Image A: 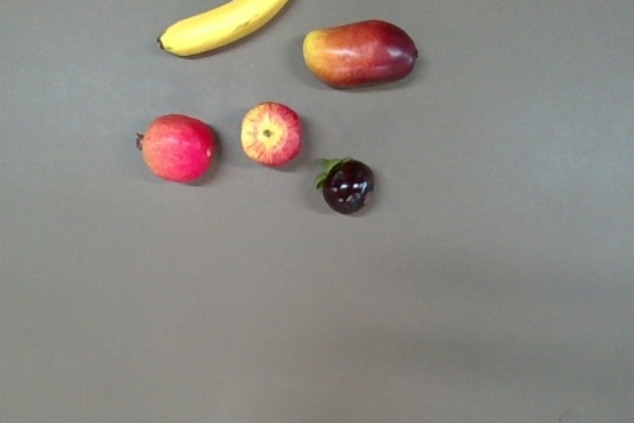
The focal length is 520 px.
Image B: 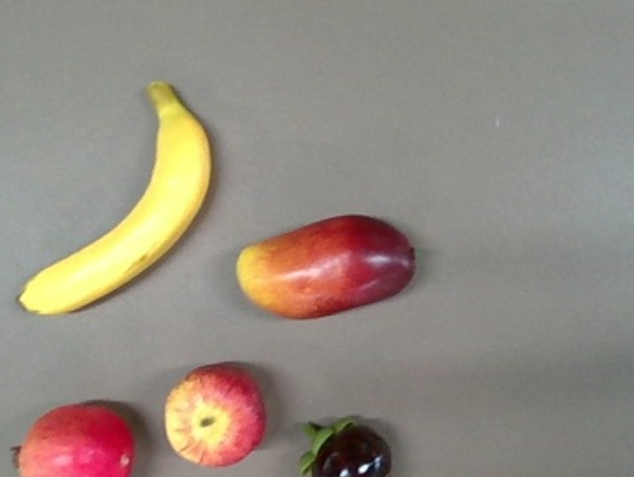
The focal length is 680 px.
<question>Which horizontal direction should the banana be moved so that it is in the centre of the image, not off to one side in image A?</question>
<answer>right</answer>
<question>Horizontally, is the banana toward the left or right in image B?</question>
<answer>left</answer>
